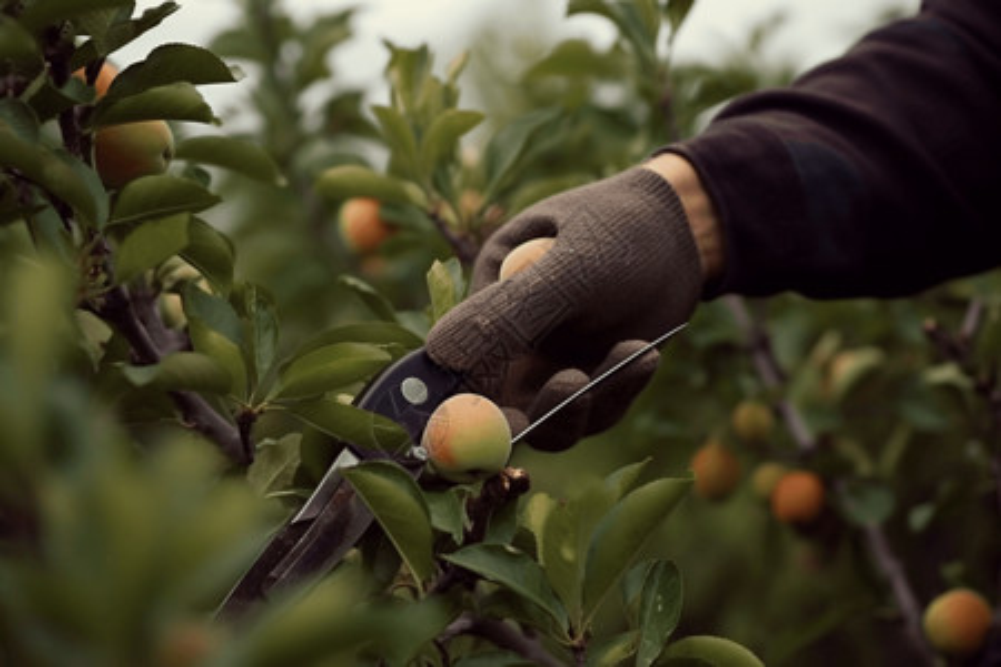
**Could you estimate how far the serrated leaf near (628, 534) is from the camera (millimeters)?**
811 millimeters.

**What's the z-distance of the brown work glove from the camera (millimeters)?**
952 millimeters.

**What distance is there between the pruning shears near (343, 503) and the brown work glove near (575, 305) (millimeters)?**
176 millimeters.

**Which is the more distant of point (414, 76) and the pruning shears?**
Point (414, 76).

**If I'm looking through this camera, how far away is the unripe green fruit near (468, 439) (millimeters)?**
821 millimeters.

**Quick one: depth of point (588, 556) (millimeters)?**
824 millimeters.

